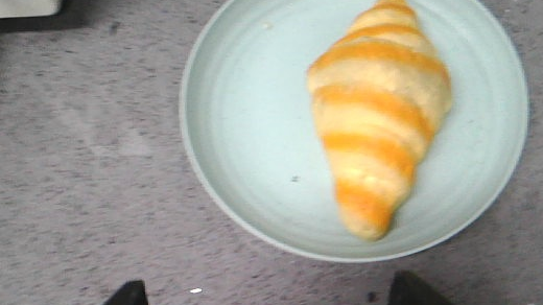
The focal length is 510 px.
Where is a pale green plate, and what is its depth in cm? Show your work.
Pixel: (254, 149)
Edges: (180, 108), (527, 108)
Span in the image = 527 − 180 = 347 px
Actual span ≈ 20.0 cm
Depth = focal length × actual span ÷ span in the image = 510 × 20.0 ÷ 347 = 29.4 cm
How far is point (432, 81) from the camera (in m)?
0.284
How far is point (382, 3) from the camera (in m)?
0.317
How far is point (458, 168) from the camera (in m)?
0.305
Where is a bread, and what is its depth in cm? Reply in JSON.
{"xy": [379, 84], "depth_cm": 27.8}
